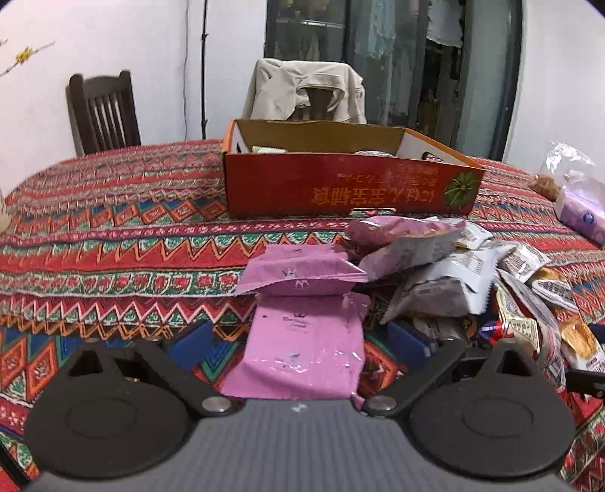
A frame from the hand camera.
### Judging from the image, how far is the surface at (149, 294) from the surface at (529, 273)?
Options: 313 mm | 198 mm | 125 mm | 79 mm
313 mm

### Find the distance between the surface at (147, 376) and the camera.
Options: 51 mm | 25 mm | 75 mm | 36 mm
75 mm

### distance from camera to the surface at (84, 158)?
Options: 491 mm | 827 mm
491 mm

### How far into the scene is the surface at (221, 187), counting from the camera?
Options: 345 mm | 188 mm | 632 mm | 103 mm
345 mm

